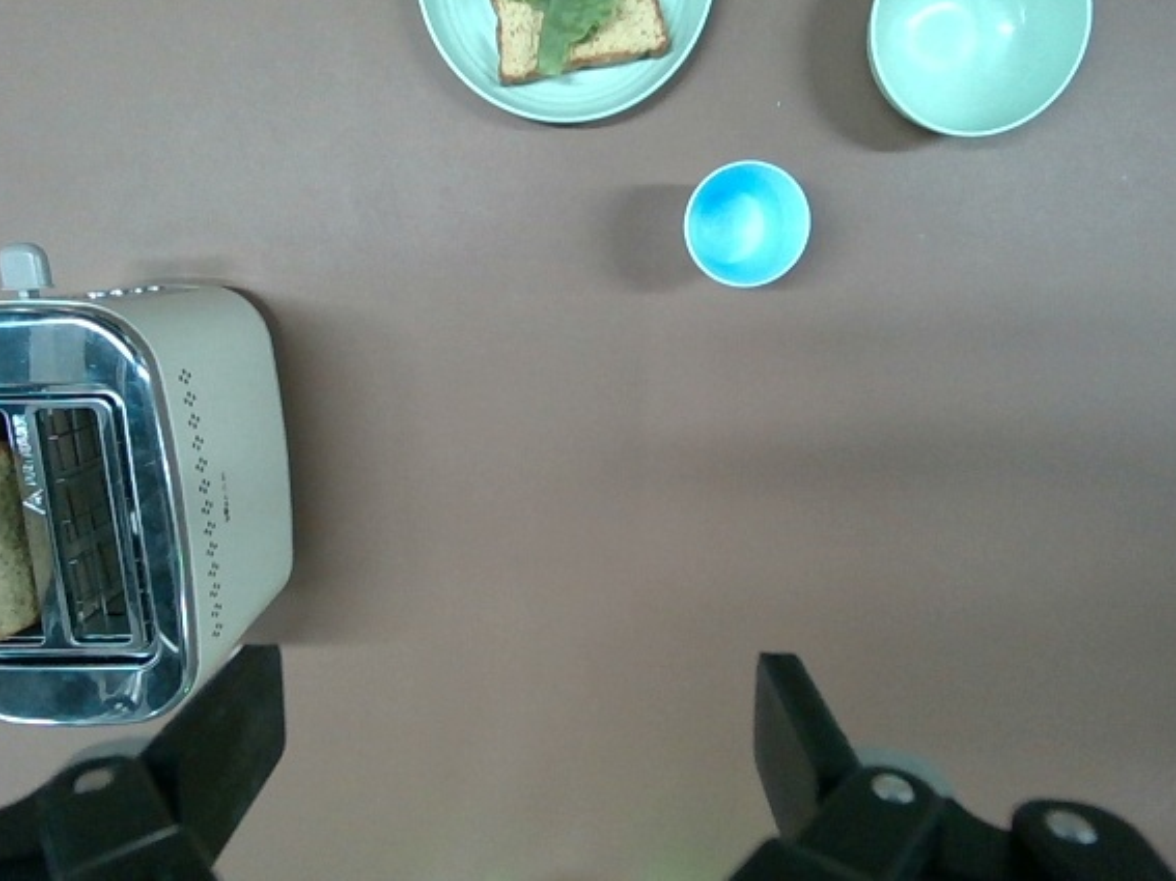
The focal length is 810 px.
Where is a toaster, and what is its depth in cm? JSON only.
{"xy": [133, 403], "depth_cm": 43.3}
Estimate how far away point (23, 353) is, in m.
0.42
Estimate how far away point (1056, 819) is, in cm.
9.7
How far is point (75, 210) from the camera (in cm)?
58.6
